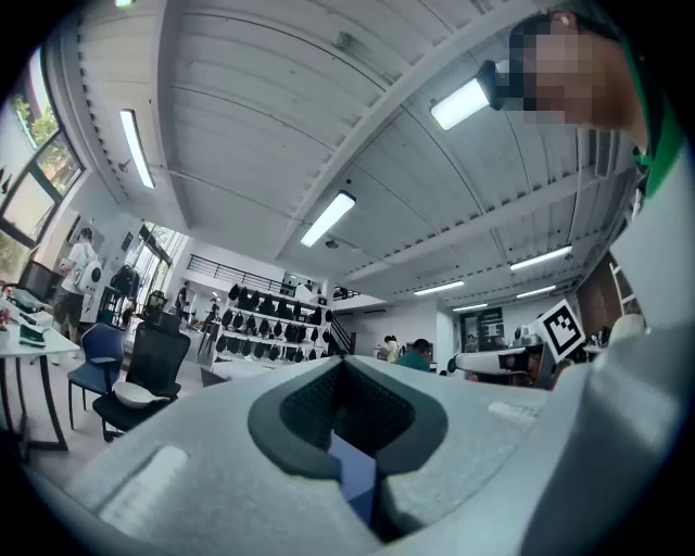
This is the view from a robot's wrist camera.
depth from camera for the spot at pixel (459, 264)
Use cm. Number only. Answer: 312.3
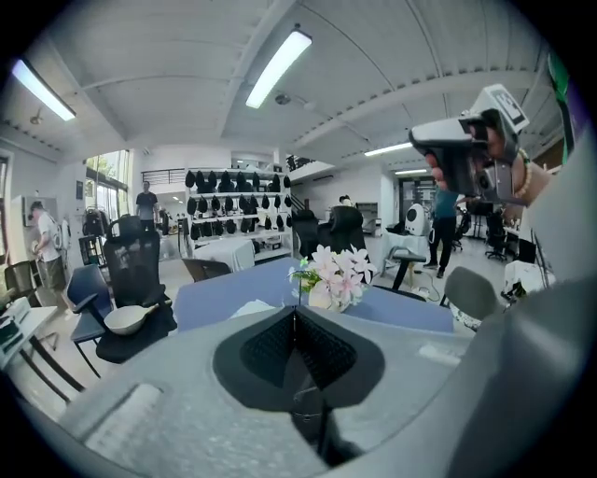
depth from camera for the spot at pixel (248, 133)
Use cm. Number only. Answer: 267.7
